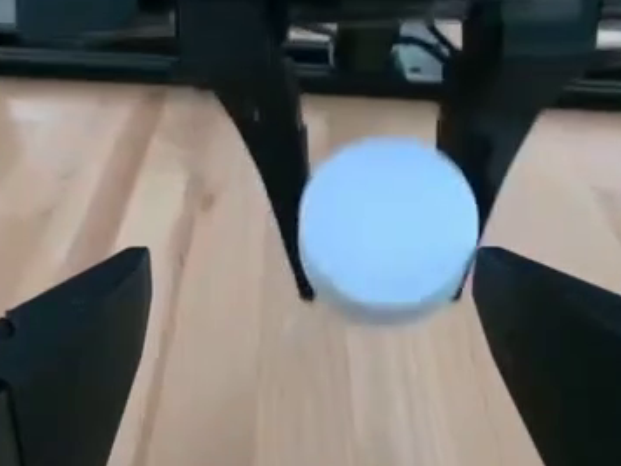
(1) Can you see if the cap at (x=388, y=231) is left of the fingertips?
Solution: no
